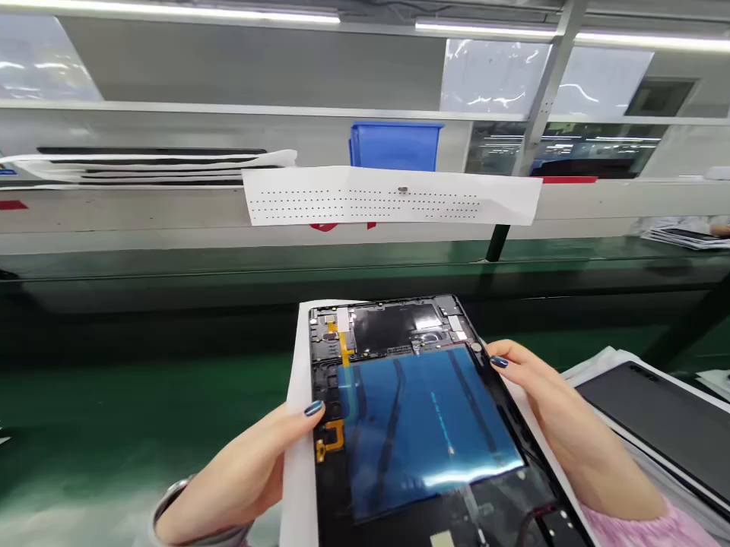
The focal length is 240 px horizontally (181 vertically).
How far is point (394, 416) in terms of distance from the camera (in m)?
0.177

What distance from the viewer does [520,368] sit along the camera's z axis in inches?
7.19

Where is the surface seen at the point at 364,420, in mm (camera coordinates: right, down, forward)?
(1, 143, 176)

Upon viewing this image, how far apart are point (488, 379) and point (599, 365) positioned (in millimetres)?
366

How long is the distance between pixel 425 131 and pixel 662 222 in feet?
7.215

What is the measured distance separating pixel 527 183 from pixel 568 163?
0.666 meters

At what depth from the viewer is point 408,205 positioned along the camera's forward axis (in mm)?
241

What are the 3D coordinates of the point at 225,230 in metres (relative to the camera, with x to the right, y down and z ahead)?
(-0.241, -0.100, 0.439)

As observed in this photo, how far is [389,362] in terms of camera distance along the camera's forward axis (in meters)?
0.204

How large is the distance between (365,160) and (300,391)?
583mm

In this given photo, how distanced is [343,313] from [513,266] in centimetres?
117.0

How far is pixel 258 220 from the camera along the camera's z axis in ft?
0.750

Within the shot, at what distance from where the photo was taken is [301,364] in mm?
201

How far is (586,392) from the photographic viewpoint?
335 mm

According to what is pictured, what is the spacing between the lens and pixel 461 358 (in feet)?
0.688

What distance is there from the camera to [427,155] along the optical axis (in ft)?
1.759

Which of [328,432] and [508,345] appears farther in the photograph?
[508,345]

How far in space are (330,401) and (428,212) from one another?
242mm

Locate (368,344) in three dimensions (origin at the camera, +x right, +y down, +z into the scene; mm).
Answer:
(4, 85, 214)
